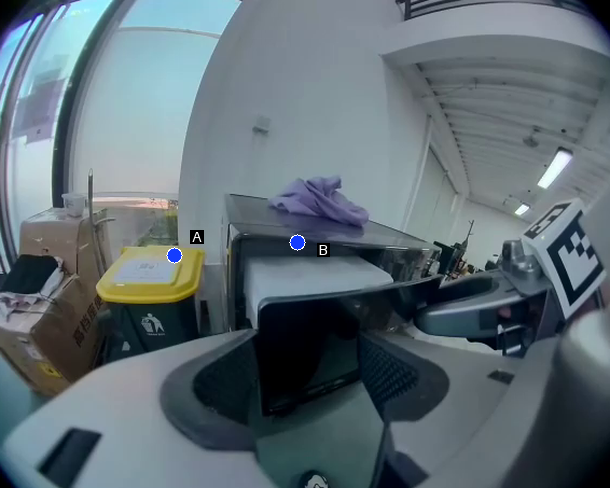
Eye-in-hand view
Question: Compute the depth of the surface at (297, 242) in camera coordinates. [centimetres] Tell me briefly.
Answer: Maybe 16.9 centimeters.

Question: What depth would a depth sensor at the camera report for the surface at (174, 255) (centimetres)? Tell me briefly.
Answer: 57.5 centimeters from the camera.

